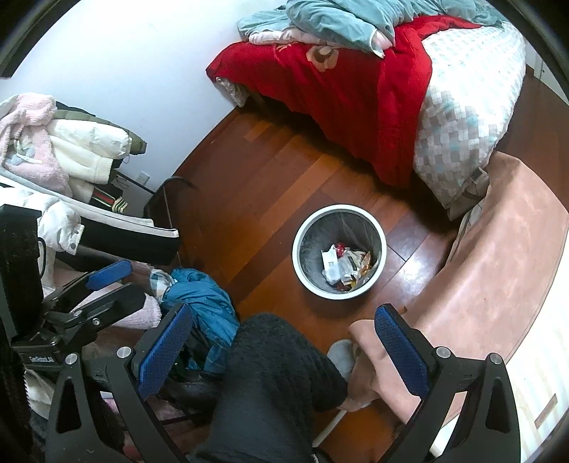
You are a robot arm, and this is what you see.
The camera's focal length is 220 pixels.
How far does the camera sit from the point at (274, 102)? Answer in inches. Leave out the unit. -> 51.2
How far does the camera sit from the point at (286, 137)? Answer in inches. Leave out the unit. -> 44.6
How far does the camera sit from the point at (368, 107)? Answer in inches. Leave out the unit. -> 20.5
How far does the camera sit from the point at (274, 126)? Answer in inches. Leave out the unit. -> 47.6
How far does the camera sit from the point at (379, 355)? Answer in inches. Leave out the unit. -> 11.9
How far does the camera sit from the point at (299, 75)? Answer in inches. Leave out the unit. -> 25.0
How far away from the viewer does the point at (186, 259) sit? Answer in inches. Leave out the unit. -> 46.7
